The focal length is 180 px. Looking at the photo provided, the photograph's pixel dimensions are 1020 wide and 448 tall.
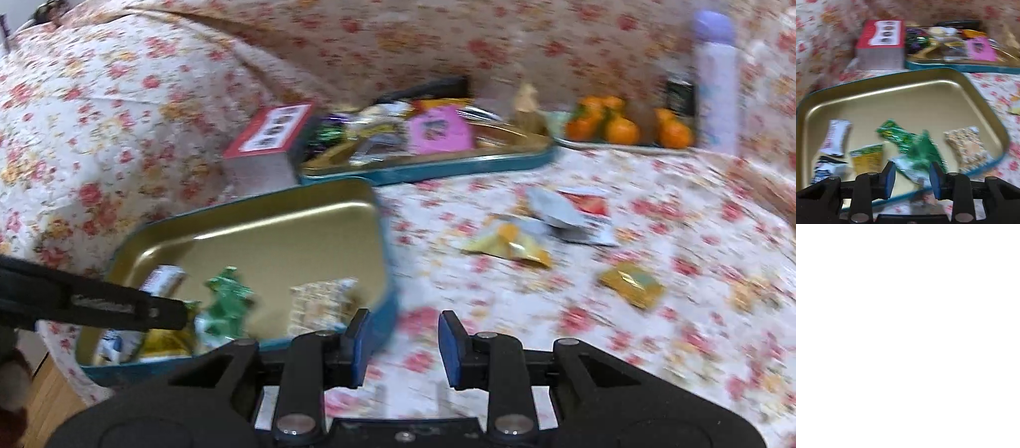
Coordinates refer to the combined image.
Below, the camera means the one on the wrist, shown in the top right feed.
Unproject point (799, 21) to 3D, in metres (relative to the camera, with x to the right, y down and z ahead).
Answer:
(-0.182, -0.155, 0.227)

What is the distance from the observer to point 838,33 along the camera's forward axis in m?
0.315

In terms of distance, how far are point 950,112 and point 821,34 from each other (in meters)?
0.268

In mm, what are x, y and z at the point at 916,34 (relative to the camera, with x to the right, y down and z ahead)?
(18, -186, 391)

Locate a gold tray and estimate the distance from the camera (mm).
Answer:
[868, 84], 316 mm

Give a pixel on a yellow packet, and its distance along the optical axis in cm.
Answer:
[867, 160], 21.6 cm

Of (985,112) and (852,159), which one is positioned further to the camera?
(985,112)

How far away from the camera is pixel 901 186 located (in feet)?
0.708

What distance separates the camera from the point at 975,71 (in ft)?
1.206

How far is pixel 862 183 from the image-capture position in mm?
84

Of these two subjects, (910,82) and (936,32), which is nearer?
(910,82)

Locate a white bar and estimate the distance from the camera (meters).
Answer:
[836, 136], 0.249 meters

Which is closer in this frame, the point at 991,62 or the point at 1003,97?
the point at 1003,97

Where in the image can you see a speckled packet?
(968,145)

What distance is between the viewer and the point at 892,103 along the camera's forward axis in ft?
1.025

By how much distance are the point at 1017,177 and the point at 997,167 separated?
3.8cm

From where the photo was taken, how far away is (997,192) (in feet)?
0.233

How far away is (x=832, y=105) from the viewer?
308mm

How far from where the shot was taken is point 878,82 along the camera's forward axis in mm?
321

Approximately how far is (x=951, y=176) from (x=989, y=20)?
1.686ft

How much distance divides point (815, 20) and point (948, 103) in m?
0.285
